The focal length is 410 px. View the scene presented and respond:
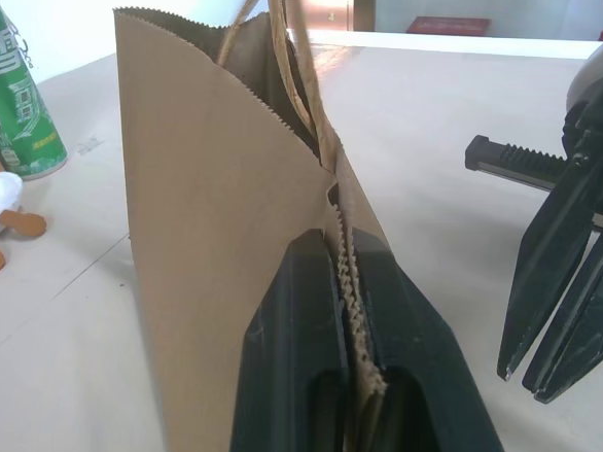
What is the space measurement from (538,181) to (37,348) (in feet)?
0.894

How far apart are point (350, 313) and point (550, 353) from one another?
79 millimetres

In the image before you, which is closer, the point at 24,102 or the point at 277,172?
the point at 277,172

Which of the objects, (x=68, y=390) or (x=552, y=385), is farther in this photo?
(x=68, y=390)

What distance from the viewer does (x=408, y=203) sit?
297 millimetres

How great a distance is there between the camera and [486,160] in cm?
20.9

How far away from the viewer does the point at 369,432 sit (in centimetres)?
6.3

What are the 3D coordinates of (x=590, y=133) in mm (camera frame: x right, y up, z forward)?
(97, 31, 137)

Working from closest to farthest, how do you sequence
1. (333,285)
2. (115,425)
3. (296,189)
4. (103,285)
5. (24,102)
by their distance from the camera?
(333,285), (296,189), (115,425), (103,285), (24,102)

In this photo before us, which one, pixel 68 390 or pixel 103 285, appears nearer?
pixel 68 390

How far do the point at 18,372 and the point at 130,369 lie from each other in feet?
0.205

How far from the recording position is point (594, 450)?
0.532 ft

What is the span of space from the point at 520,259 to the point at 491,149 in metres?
0.101

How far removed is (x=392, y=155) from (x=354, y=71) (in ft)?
0.759

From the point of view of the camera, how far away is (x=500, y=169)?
202mm

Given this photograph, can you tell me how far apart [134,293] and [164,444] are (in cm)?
9.9

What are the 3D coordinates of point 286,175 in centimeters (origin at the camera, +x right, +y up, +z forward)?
(-0.4, 1.2, 9.7)

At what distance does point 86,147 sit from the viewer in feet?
1.363

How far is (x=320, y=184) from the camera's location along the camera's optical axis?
8.8 cm

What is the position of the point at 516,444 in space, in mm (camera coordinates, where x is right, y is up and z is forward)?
(87, -88, 166)

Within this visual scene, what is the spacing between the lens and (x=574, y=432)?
0.550 feet

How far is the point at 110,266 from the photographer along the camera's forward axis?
271mm

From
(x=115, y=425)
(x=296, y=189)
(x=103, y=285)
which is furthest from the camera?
(x=103, y=285)
